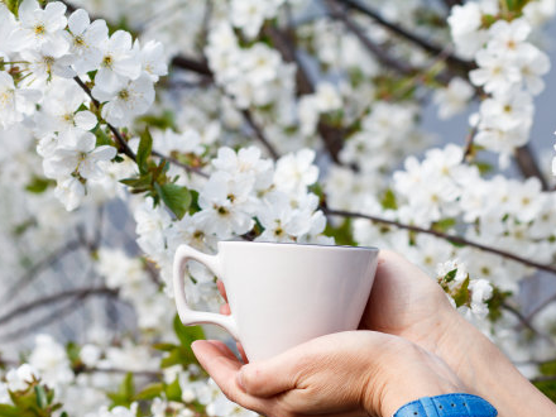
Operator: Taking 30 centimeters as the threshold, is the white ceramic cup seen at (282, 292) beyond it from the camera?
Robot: Yes.
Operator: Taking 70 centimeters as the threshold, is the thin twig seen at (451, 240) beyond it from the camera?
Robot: Yes.
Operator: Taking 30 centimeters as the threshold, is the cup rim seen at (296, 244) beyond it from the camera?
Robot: Yes.
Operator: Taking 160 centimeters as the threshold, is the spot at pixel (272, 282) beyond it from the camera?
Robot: No.
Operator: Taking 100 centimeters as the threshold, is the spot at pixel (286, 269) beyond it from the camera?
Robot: No.
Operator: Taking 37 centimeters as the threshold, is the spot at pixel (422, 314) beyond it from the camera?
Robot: Yes.
